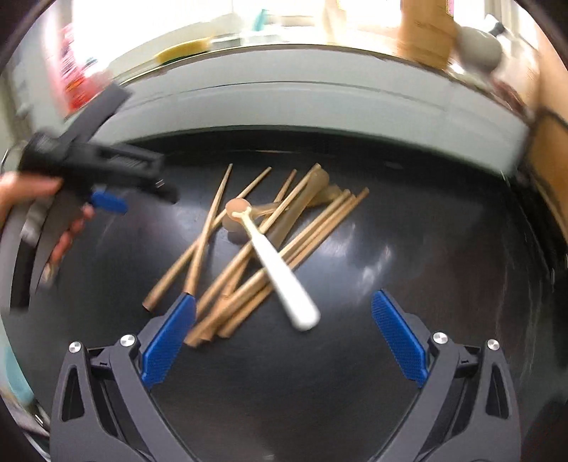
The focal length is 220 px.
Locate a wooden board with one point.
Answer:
[547, 149]

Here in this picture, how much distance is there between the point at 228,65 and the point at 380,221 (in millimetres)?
314

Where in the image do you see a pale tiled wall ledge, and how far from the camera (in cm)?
(302,100), 28.9 cm

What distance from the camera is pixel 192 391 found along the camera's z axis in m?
0.149

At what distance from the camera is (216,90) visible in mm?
285

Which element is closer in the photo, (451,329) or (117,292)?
(451,329)

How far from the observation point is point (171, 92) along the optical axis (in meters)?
0.285

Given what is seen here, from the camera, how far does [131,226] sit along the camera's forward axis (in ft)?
0.889

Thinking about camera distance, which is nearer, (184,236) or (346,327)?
(346,327)

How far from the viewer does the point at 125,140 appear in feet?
1.211

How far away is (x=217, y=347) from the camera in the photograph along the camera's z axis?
6.97 inches

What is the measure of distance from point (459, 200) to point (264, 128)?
35.8 centimetres

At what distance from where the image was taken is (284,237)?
0.247 m

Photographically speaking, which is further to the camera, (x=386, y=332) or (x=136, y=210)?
(x=136, y=210)

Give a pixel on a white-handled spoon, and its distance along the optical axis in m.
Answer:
[277, 270], 0.190 m

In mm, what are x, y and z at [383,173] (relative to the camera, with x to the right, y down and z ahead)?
(160, -98, 324)

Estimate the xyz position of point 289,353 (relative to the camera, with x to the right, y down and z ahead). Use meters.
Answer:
(0.004, 0.105, 0.174)

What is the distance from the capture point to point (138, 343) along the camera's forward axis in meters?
0.065

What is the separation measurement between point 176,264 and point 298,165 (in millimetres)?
232

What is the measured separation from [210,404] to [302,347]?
0.332 feet
